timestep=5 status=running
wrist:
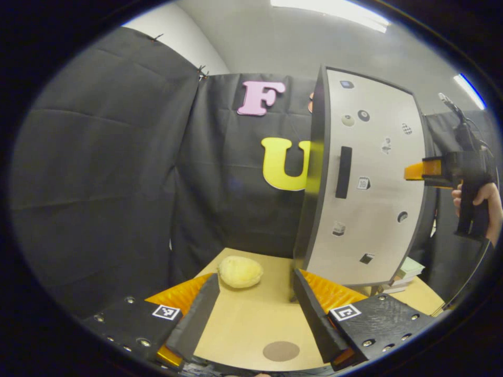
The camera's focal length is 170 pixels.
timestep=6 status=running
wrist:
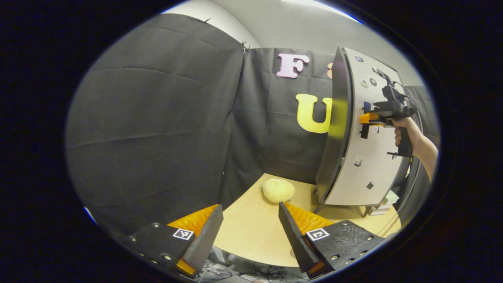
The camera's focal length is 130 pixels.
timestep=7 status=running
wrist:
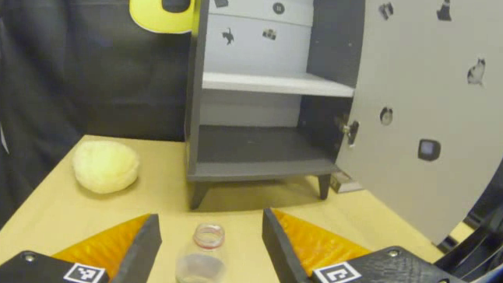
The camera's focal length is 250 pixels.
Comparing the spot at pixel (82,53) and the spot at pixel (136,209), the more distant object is the spot at pixel (82,53).
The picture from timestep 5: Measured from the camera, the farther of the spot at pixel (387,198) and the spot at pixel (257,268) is the spot at pixel (257,268).
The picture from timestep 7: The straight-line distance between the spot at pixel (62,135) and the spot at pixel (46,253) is 66.3cm.
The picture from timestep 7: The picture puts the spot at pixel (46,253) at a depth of 31.6cm.
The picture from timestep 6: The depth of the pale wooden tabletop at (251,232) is 44.4cm.
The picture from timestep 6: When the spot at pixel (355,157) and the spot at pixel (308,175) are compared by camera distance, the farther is the spot at pixel (308,175).
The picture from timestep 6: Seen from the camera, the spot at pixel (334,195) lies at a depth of 45.7cm.
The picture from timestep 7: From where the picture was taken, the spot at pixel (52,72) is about 66.4cm away.
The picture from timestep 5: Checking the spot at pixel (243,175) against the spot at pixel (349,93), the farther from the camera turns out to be the spot at pixel (243,175).
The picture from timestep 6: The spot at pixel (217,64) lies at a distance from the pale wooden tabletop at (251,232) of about 130.9cm.
